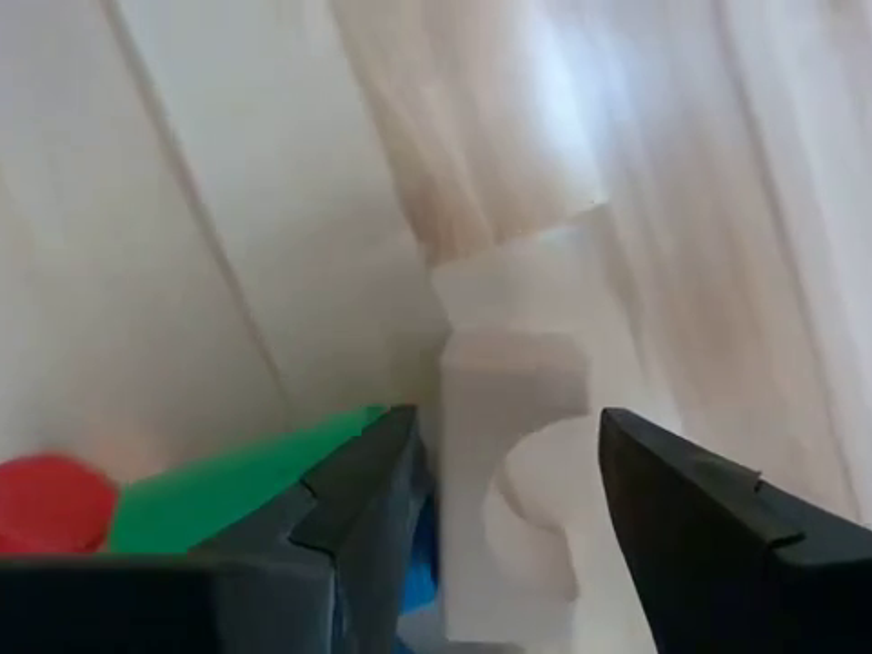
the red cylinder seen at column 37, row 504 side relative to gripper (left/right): left
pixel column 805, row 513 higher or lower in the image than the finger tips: lower
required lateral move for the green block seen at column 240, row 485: left
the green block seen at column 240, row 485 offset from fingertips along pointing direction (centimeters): 1
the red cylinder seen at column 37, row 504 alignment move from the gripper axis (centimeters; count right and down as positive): [-11, 3]
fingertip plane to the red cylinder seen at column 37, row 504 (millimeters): 15
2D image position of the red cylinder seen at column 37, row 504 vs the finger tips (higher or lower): lower
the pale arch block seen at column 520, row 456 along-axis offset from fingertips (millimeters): 8
